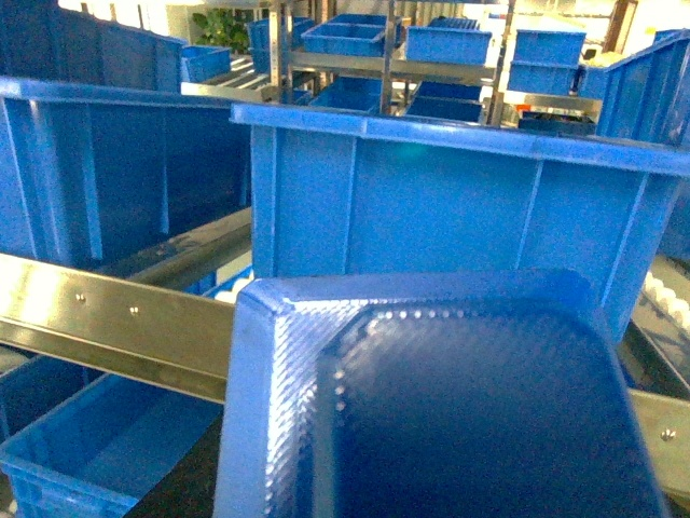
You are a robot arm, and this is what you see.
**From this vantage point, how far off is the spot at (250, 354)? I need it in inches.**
Somewhere near 2.9in.

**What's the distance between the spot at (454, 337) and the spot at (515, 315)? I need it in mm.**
They're about 11mm apart.

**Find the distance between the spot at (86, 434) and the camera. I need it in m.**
Estimated at 0.716m.

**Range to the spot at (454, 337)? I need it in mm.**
68mm from the camera.

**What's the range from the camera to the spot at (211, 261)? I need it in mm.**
The camera is 526mm from the spot at (211, 261).

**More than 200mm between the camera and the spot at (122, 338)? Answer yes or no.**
yes

